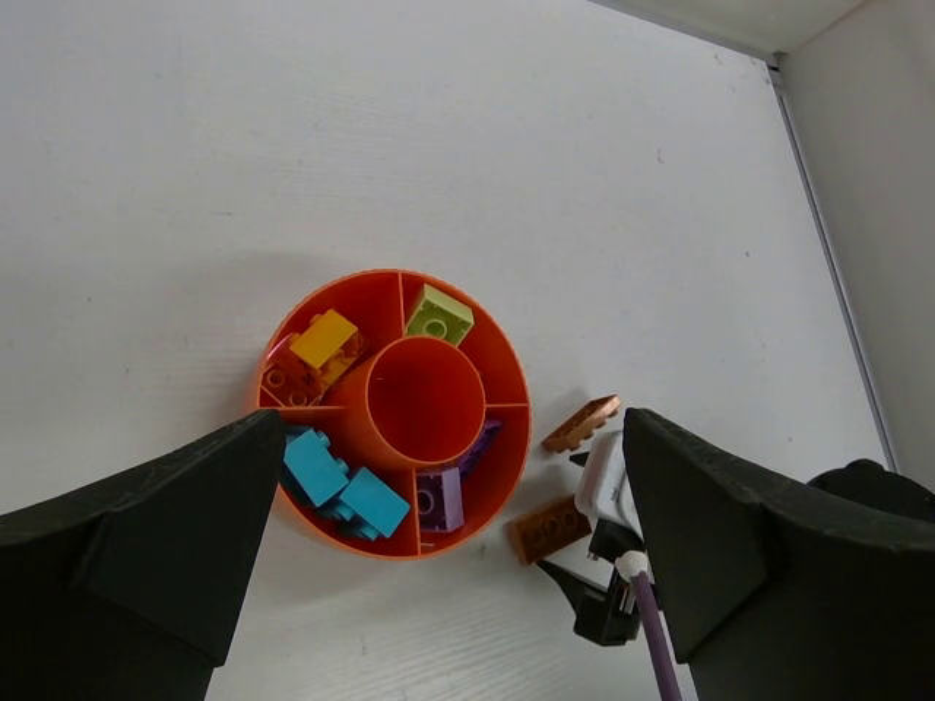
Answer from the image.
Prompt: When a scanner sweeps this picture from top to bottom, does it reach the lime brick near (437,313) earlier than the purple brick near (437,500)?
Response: yes

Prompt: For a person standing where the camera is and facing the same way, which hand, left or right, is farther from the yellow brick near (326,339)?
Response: right

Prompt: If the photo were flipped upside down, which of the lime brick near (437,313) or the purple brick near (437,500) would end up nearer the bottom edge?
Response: the lime brick

